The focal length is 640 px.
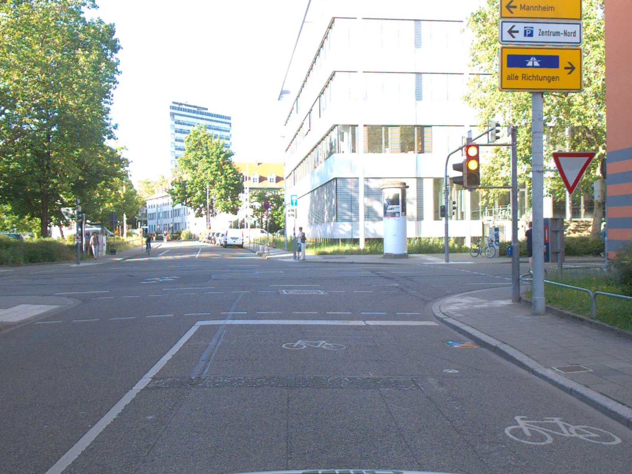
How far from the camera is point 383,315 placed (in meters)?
12.3

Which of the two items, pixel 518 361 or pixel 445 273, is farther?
pixel 445 273

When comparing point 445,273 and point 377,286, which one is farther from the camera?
point 445,273

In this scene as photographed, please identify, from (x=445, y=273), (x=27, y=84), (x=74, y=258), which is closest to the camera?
(x=445, y=273)

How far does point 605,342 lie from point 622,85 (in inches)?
408

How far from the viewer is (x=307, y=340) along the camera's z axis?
30.4ft

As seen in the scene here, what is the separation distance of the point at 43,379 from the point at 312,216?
55.0 metres

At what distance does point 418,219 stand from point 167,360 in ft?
135

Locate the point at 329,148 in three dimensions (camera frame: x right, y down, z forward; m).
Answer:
(1.09, -6.70, 50.47)

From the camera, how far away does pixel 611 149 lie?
17093 millimetres

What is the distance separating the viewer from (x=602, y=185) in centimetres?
1875

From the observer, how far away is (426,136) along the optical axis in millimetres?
47989

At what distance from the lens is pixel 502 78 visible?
10865mm

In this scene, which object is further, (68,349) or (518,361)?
(68,349)

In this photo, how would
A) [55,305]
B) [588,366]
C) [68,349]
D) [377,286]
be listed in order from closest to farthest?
[588,366] → [68,349] → [55,305] → [377,286]

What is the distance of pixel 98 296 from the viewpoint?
55.2 feet

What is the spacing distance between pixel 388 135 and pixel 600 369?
4636 centimetres

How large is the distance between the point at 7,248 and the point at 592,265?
104ft

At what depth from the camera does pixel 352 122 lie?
47.1 m

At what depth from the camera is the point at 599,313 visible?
10.0m

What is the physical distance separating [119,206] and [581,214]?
38.4 metres

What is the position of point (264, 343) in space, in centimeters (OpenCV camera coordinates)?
(-73, 144, 903)

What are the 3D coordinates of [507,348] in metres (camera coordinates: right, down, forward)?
(2.58, 1.42, 8.59)
